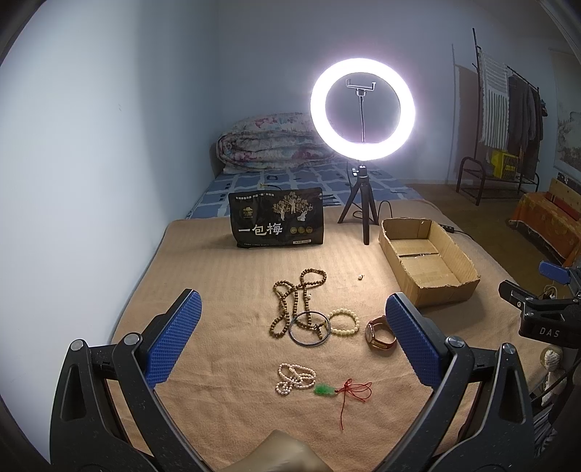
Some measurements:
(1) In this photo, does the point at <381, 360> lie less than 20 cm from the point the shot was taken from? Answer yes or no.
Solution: no
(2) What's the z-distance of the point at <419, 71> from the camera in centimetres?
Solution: The distance from the camera to the point at <419, 71> is 136.7 cm.
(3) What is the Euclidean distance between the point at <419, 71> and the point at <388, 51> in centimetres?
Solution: From the point at <419, 71> to the point at <388, 51> it is 35.5 cm.
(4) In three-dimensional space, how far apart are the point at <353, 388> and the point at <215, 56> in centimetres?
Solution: In the real scene, the point at <353, 388> and the point at <215, 56> are separated by 182.2 cm, point to point.
